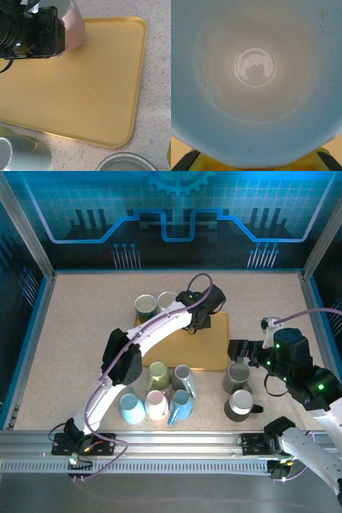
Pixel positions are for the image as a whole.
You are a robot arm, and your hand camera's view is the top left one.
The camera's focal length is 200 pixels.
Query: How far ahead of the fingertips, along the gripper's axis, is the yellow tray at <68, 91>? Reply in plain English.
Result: Looks like 28.2 centimetres.
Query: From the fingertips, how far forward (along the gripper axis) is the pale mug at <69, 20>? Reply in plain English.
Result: 29.8 centimetres ahead.
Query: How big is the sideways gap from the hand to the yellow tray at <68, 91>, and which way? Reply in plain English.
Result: Around 0.7 centimetres to the right.
